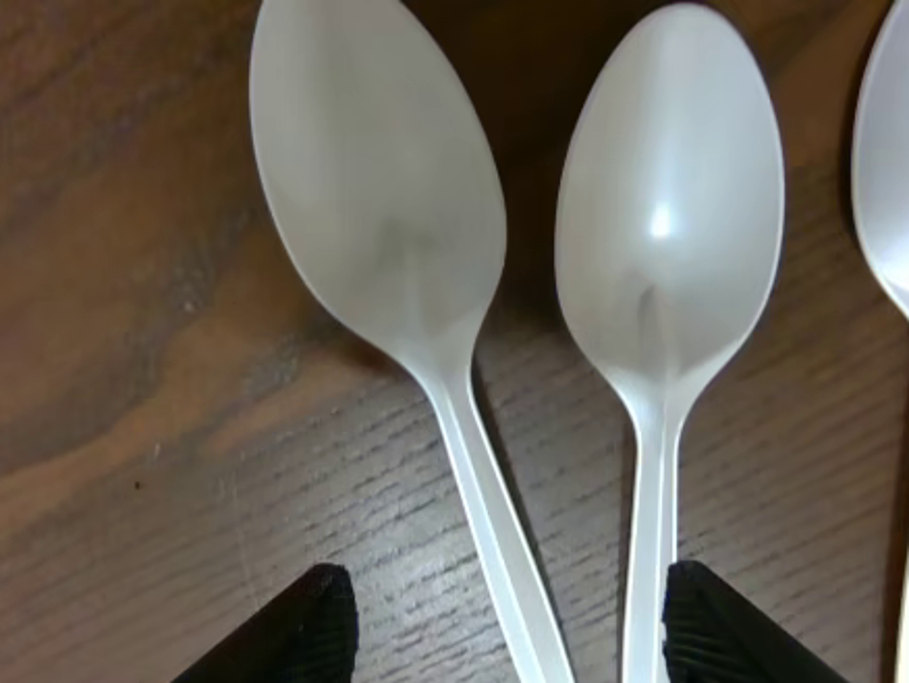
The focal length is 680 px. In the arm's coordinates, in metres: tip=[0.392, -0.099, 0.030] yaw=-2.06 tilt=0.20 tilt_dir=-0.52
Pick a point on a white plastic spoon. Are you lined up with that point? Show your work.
White plastic spoon: pixel (372, 152)
Going straight down, the gripper lands at: (497, 496)
Error right in the picture ~ -0.021 m
Error up in the picture ~ 0.066 m
Picture right, in the arm's axes = (cos(yaw), sin(yaw)) = (cos(-2.06), sin(-2.06)) = (-0.470, -0.883)
Picture up, in the arm's axes = (-sin(yaw), cos(yaw)) = (0.883, -0.470)
Move = error right * picture right + error up * picture up = -0.021 * (-0.470, -0.883) + 0.066 * (0.883, -0.470) = (0.068, -0.012) m
Goal = tip + move = (0.392, -0.099) + (0.068, -0.012) = (0.460, -0.111) m
Distance to move = sqrt(0.068**2 + (-0.012)**2) = 0.069 m
Lined up (within 0.02 m)? 0.069 >= 0.02, so no
